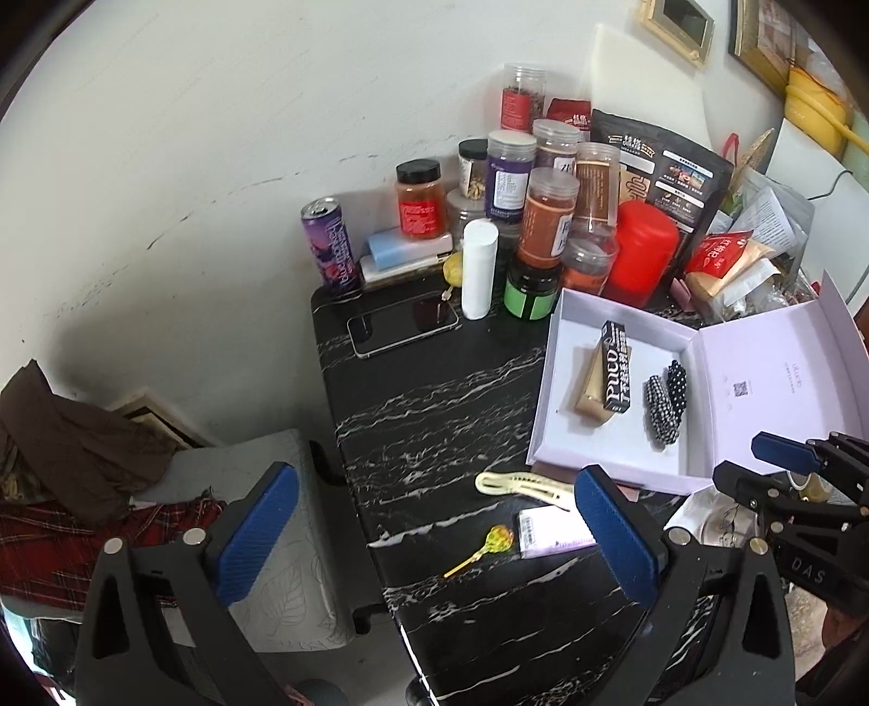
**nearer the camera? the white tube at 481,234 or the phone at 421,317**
The white tube.

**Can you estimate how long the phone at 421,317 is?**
14.5 cm.

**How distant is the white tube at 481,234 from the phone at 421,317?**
14.6 cm.

